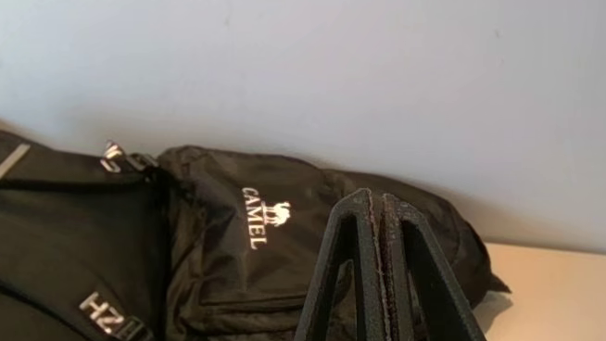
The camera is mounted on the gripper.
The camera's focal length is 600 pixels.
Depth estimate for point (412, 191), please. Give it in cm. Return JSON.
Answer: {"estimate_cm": 73.9}
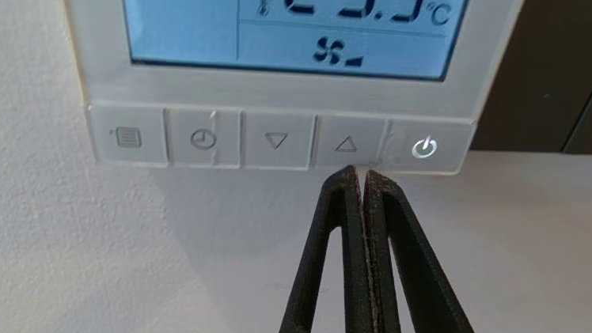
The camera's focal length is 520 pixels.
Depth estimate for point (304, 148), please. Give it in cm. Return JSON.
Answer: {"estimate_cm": 11.6}
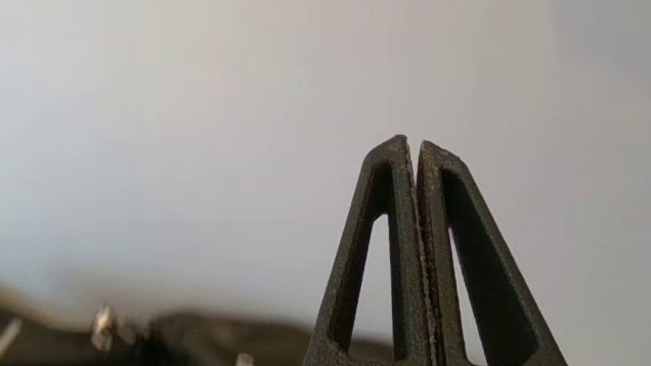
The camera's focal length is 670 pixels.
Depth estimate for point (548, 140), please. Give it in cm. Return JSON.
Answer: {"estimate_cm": 66.4}
